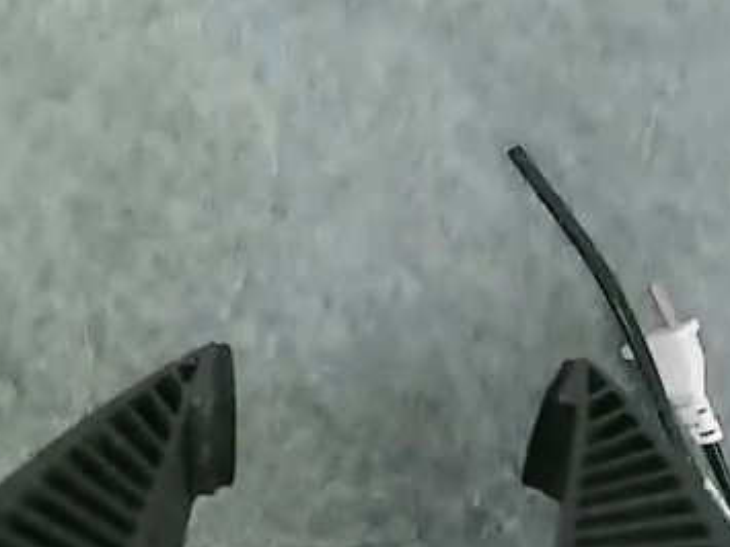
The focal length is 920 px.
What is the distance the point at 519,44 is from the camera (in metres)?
0.333

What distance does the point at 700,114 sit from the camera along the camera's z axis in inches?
13.89

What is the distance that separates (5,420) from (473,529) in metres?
0.139

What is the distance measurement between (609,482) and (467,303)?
0.645ft

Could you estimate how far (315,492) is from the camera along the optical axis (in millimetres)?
269

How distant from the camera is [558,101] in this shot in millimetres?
332

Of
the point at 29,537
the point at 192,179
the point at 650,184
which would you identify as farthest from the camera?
the point at 650,184

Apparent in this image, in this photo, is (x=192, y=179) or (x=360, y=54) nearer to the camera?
(x=192, y=179)

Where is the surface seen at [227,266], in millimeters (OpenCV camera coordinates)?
(-41, -2, 276)

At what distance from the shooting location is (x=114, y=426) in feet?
0.361

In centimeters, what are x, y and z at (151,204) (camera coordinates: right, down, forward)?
(-6.4, -2.0, 27.3)

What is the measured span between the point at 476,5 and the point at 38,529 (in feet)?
0.910

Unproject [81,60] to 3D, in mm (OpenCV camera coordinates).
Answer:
(-86, -65, 275)

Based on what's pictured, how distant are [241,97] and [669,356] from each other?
160mm

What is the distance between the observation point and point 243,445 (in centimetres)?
26.5

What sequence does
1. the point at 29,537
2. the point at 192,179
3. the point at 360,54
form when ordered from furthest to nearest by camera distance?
the point at 360,54 > the point at 192,179 > the point at 29,537

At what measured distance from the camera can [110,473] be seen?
102 mm

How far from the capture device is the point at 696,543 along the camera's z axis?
95mm

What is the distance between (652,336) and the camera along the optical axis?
0.314 meters

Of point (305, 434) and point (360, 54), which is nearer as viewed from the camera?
point (305, 434)

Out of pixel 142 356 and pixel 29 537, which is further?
pixel 142 356

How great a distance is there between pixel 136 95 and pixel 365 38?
81 millimetres

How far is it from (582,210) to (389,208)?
0.236 feet
